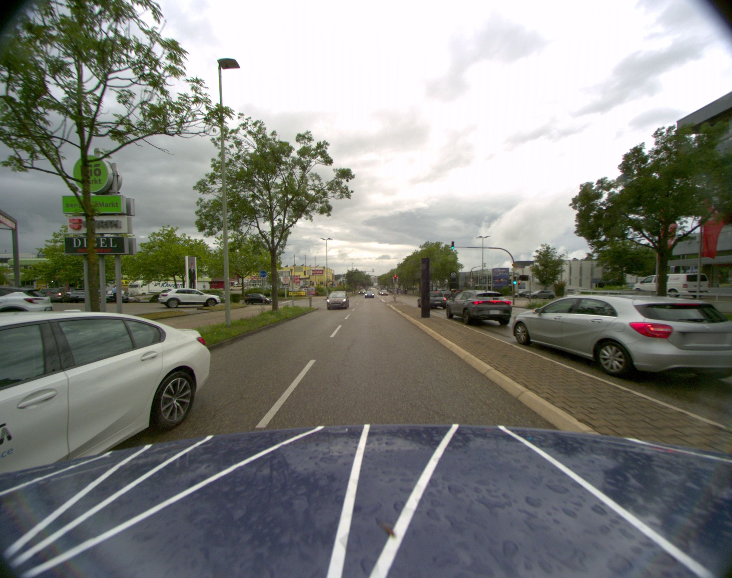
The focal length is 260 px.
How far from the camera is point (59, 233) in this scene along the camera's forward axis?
109ft

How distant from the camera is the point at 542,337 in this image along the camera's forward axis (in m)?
6.31

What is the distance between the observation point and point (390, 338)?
8.79 m

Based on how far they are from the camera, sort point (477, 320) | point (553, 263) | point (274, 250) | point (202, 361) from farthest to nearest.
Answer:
point (553, 263) > point (274, 250) > point (477, 320) > point (202, 361)

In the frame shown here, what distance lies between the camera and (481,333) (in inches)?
393

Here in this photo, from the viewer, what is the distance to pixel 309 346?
8020mm

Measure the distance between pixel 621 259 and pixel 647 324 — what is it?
66496 millimetres

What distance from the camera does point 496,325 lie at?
475 inches

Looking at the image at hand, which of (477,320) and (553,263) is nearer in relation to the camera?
(477,320)

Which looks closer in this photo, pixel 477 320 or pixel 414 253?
pixel 477 320

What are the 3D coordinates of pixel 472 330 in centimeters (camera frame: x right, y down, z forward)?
(433, 171, 1059)

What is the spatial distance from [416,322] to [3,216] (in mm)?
26009

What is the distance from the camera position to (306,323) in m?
13.9

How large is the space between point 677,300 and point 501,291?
4067 centimetres

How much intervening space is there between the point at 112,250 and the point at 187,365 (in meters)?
14.2

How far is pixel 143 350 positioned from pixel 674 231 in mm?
23521

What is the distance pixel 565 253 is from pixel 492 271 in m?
14.8

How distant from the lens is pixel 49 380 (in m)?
2.07

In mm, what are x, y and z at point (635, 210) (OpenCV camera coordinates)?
(13858, -4030, 13453)

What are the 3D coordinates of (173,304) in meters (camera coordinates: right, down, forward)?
(-14.68, 1.22, 20.00)

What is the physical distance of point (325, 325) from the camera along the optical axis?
13084 millimetres

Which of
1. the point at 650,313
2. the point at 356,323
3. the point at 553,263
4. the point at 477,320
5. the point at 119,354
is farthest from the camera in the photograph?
the point at 553,263

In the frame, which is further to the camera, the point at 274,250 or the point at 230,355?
the point at 274,250
